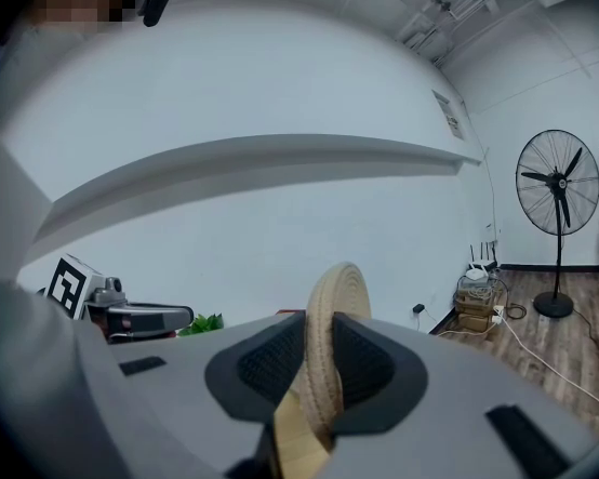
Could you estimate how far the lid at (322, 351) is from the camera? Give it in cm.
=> 10.1 cm
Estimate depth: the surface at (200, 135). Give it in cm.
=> 49.0 cm
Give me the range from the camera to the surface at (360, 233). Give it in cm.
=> 84.9 cm
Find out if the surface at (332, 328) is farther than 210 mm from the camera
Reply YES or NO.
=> NO
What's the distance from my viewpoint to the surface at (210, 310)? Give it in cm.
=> 64.3 cm
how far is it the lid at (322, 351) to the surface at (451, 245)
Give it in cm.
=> 171.6 cm
